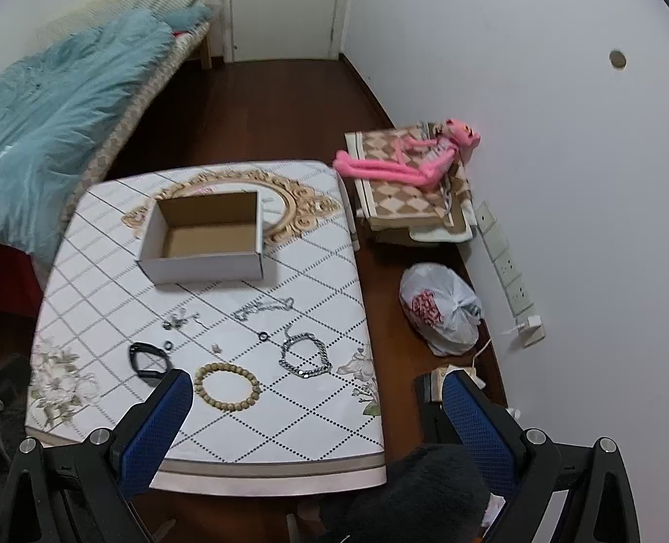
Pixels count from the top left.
The depth at the wall power strip at pixel x=509, y=267 is 74 centimetres.
Relative to the camera, the pink plush toy at pixel x=407, y=165 sits at a depth of 96 centimetres.
Along the camera's viewing axis, the empty cardboard box at pixel x=205, y=241 is 46 centimetres out.
The patterned table at pixel x=309, y=423 appears at a camera distance of 34 centimetres.
For the surface at x=325, y=520 versus the white plastic bag at pixel x=441, y=309, closer to the camera is the surface at x=325, y=520.
Seen from the camera, the surface at x=291, y=49 lies at a depth of 193 centimetres.
Of the surface at x=501, y=287 and the surface at x=343, y=47, the lower depth value goes to the surface at x=501, y=287.
